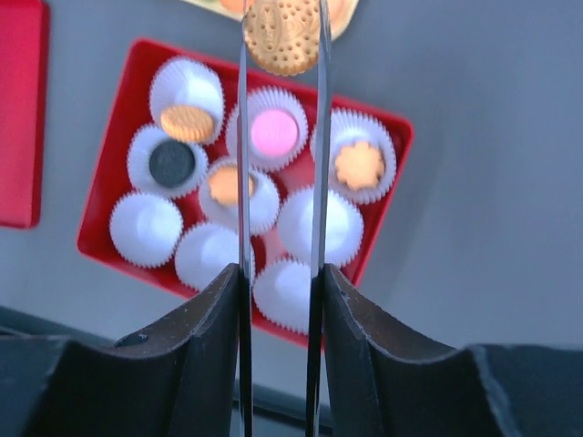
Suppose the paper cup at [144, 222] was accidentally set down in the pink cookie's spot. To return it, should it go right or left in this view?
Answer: left
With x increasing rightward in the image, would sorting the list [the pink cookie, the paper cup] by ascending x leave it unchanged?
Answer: no
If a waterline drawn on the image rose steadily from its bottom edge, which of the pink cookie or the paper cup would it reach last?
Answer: the pink cookie
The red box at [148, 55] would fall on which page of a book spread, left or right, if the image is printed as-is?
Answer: left
